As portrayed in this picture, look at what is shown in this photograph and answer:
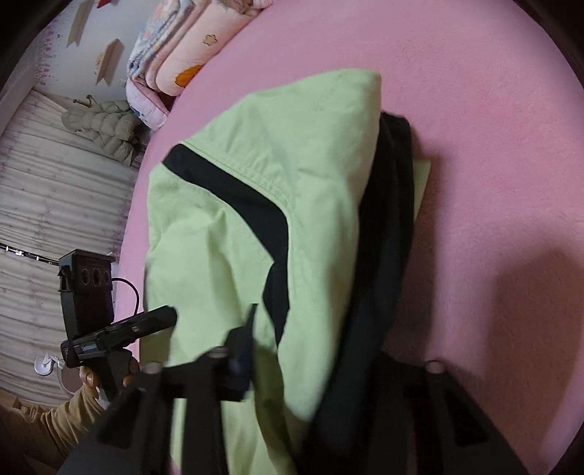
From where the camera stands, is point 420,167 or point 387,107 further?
point 387,107

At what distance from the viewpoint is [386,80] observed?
0.128 m

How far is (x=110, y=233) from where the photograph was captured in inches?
56.23

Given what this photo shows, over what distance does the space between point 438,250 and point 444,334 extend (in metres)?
0.041

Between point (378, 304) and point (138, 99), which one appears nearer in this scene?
point (378, 304)

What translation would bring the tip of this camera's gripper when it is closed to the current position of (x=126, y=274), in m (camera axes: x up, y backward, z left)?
(-0.073, -0.604, 0.708)

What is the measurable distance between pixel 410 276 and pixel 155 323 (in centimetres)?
20.2

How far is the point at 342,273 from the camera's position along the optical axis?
0.070 metres

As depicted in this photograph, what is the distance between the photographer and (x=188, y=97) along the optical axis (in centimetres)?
65.9

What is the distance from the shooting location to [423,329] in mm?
89

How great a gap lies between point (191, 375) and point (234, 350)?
2.4 cm

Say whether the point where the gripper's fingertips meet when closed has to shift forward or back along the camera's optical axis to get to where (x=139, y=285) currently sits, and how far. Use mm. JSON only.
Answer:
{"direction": "forward", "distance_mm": 389}

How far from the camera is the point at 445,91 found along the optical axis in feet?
0.311

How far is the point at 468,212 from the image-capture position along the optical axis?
0.084 metres

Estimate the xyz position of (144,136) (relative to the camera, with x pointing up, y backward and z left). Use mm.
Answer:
(956, -1383, 1273)

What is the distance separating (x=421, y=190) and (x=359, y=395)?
0.102 m

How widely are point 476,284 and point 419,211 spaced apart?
0.048m

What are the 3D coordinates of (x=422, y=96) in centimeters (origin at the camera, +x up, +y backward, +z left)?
(10.6, -10.7, -8.9)

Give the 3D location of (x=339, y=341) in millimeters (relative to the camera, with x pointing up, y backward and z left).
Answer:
(-31, -70, -15)

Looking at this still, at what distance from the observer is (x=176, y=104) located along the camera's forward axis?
0.851 m

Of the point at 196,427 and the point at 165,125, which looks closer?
the point at 196,427

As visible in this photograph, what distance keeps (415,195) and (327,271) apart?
7.4 cm

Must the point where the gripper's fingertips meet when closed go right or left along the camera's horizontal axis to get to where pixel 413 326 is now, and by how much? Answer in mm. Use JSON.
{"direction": "right", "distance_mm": 58}

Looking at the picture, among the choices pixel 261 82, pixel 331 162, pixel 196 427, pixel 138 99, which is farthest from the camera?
pixel 138 99

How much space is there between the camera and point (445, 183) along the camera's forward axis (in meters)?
0.094

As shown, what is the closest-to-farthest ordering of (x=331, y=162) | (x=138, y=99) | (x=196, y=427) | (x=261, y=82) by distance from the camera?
(x=196, y=427), (x=331, y=162), (x=261, y=82), (x=138, y=99)

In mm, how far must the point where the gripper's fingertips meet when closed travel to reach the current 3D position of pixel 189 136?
509
